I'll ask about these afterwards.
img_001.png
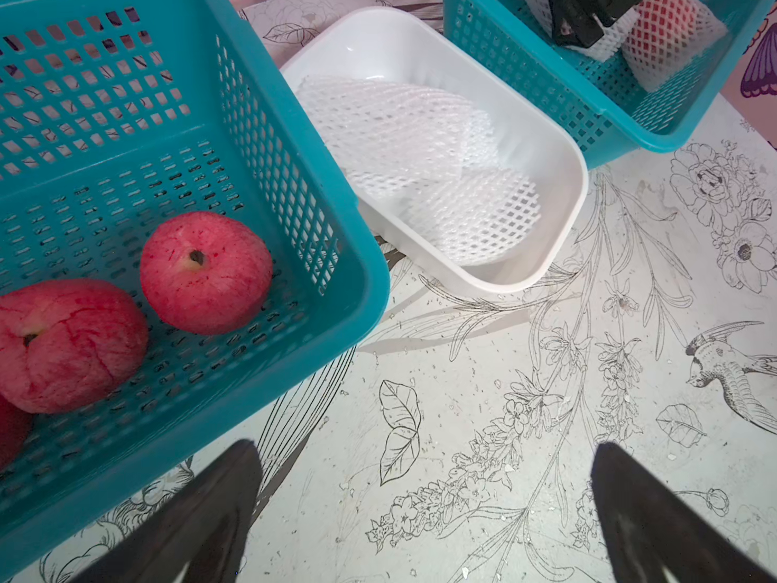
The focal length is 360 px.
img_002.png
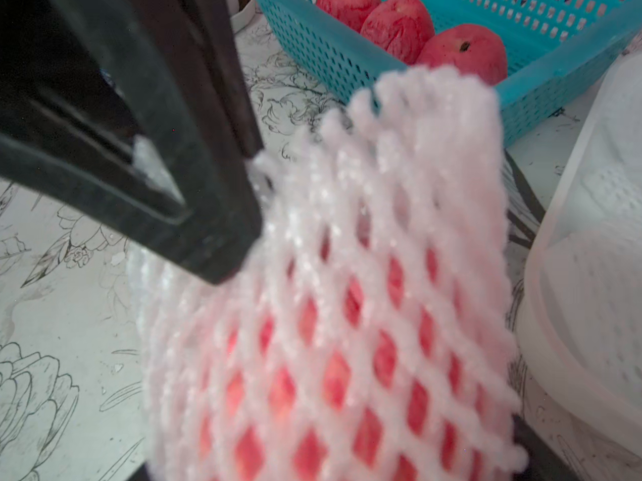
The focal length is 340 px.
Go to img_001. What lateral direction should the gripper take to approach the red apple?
Left
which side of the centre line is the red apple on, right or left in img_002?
Right
